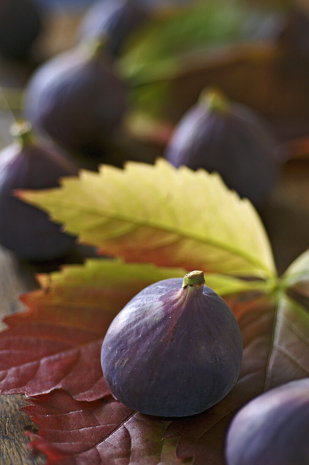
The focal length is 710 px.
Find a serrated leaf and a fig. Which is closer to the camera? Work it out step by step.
Serrated leaf: at (162, 219), depth ≈ 28.0 cm
Fig: at (173, 348), depth ≈ 22.2 cm
Comparison: 22.2 < 28.0
Answer: fig
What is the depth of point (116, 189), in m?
0.28
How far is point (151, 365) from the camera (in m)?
0.22
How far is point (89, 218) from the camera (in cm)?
28.1
